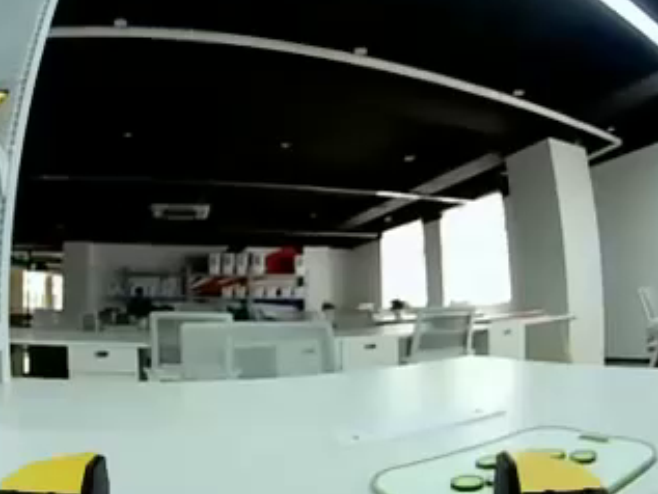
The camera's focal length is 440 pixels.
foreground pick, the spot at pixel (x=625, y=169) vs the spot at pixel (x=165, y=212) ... the spot at pixel (x=625, y=169)
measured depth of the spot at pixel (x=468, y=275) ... 5.78 meters
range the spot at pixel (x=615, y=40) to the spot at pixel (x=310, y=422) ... 3.65 meters
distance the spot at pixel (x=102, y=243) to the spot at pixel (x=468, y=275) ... 5.08 meters
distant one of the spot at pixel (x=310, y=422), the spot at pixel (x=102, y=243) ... the spot at pixel (x=102, y=243)
